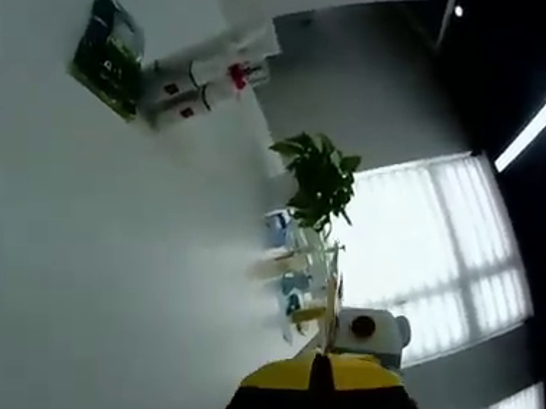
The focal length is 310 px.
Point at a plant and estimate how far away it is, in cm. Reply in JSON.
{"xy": [324, 172], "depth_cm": 112.0}
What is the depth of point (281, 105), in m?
2.823
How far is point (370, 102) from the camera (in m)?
2.818
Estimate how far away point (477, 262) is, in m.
2.452
